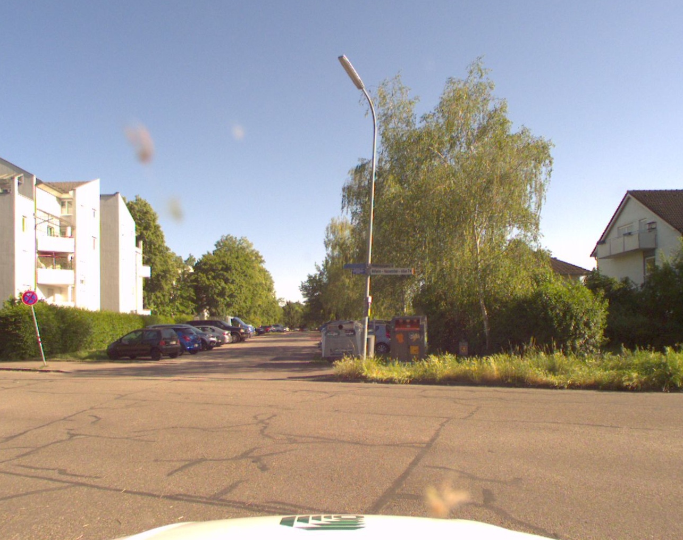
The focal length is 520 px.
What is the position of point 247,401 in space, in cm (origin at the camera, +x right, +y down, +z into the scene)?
(-195, 269, 1036)

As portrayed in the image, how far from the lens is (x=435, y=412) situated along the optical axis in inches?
354

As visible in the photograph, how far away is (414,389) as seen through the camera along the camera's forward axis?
12962 mm

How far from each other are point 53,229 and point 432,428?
152ft

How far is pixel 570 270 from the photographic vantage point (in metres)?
53.2

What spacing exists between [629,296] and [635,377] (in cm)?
1805

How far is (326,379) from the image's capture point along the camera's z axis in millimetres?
15453

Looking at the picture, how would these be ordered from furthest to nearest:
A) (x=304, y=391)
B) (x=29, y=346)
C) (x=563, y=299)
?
(x=29, y=346)
(x=563, y=299)
(x=304, y=391)

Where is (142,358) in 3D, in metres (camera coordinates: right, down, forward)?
(-9.70, 4.27, 24.26)

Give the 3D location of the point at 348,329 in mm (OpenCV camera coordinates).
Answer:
(244, 2216, 19137)

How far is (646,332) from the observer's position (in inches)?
930

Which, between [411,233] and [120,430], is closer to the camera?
[120,430]

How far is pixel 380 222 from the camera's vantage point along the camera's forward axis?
23.7 m

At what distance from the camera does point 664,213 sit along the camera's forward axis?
3524cm

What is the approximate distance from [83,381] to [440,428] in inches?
505

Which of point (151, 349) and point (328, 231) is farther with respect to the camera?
point (328, 231)

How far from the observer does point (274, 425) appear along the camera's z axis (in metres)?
7.76

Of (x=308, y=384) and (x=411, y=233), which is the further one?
(x=411, y=233)

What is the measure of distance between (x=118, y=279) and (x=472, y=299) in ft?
151

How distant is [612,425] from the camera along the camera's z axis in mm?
7600

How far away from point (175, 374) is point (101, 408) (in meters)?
8.48

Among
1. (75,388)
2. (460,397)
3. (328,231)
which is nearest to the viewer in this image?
(460,397)

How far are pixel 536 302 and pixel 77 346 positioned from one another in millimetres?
24799
